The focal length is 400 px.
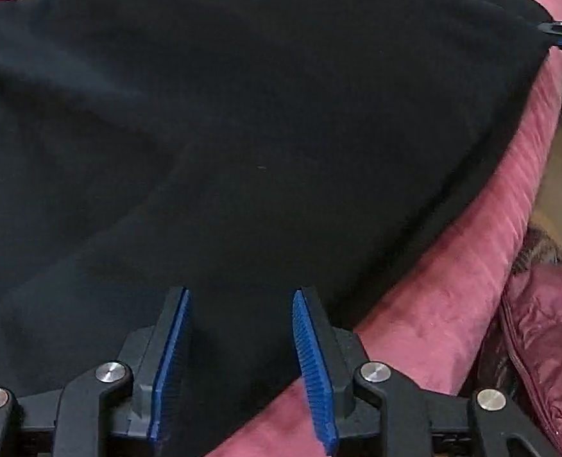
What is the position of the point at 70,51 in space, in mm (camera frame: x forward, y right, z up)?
(138, -90, 75)

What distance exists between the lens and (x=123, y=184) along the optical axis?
131mm

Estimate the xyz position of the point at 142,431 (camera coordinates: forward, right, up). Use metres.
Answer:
(0.063, -0.025, -0.039)

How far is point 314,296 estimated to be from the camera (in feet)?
0.371

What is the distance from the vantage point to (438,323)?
16.8 centimetres

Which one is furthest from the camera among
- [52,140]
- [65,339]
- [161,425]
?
[52,140]

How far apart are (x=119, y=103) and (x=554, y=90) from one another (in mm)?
424

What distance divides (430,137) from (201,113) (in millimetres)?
120

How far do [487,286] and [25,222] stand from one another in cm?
21.4

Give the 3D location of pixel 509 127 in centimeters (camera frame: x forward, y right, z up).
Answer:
(23.3, 16.1, 6.5)

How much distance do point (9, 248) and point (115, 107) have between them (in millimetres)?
67

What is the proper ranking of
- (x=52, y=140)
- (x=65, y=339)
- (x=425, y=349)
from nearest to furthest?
(x=65, y=339)
(x=52, y=140)
(x=425, y=349)

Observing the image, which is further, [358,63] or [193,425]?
[358,63]

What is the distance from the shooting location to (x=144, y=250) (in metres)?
0.124

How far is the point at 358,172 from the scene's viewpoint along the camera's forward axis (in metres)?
0.165

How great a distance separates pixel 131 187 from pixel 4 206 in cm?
4.9

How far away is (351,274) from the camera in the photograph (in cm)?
15.0

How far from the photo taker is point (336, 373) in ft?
0.262

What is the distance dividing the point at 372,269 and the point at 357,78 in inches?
3.66

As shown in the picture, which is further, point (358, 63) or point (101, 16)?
point (358, 63)

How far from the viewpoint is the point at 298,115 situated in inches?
6.36

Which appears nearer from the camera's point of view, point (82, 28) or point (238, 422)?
point (238, 422)

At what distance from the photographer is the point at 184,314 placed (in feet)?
0.329
